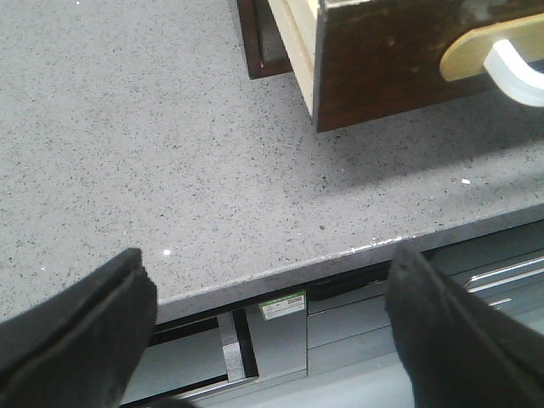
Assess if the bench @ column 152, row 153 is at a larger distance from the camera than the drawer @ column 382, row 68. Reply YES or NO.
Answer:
YES
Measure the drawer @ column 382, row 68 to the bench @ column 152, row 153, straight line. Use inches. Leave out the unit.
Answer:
8.9
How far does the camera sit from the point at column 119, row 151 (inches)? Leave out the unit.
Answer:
13.9
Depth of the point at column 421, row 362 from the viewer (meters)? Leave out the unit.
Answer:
0.094
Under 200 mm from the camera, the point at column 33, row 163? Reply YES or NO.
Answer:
NO
